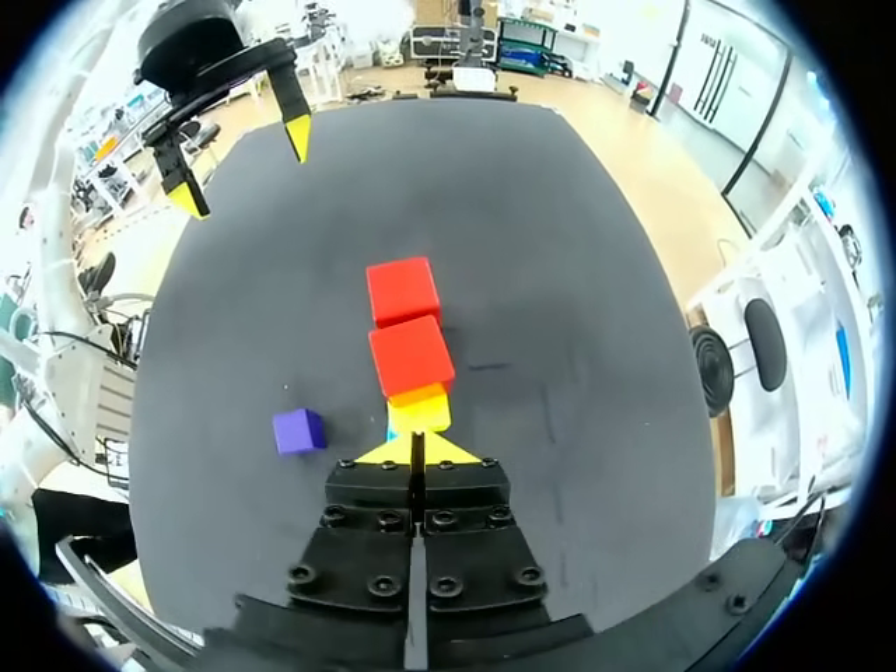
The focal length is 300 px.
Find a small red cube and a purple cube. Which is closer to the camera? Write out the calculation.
Small red cube: at (412, 360), depth ~ 12.2 cm
Purple cube: at (297, 427), depth ~ 19.0 cm
Compare the depths: 12.2 < 19.0
Closer: small red cube
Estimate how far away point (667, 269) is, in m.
1.205
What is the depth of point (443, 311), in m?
0.263
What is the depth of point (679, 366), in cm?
23.3
